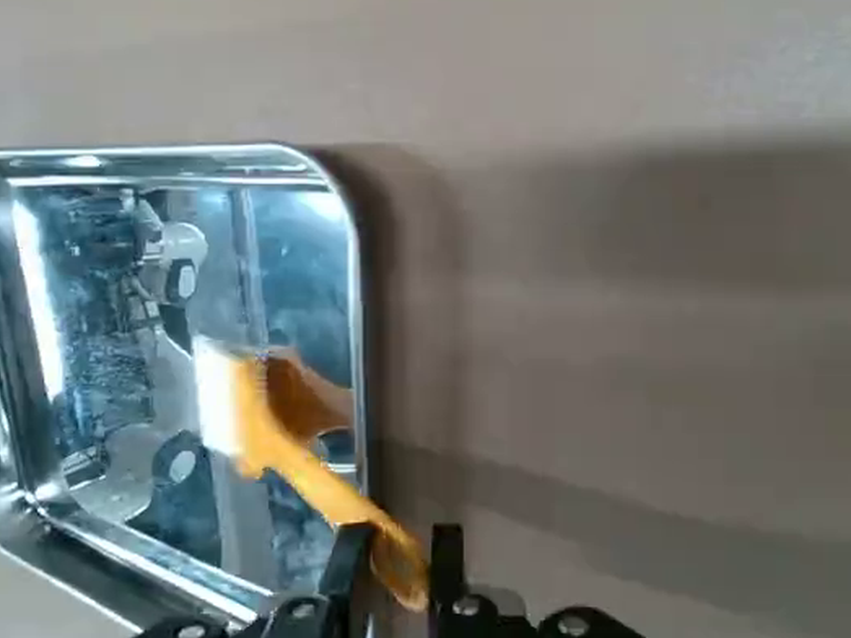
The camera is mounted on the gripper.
[request] What is the remaining forward travel for the fingers to reach the brush (meters)? Leave out the unit.
[reply] 0.050
[request] hand lined up w/ the brush to within 0.04 metres?
[reply] No
